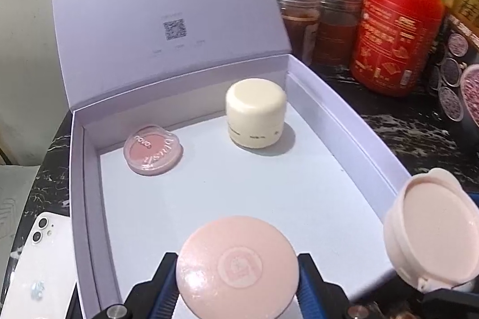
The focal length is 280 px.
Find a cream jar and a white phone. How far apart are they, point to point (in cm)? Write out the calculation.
Cream jar: pixel (255, 113), depth ≈ 22.0 cm
White phone: pixel (37, 274), depth ≈ 17.5 cm
Gap across the image ≈ 22.3 cm
Depth gap = 22.0 - 17.5 = 4.5 cm
Distance = √(gap across the image² + depth gap²) = √(22.3² + 4.5²) = 22.7 cm
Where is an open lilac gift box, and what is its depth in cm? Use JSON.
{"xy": [355, 130], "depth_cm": 21.2}
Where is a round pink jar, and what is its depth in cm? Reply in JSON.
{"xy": [237, 273], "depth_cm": 10.5}
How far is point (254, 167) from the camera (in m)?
0.244
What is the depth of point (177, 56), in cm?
23.0
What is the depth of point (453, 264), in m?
0.090
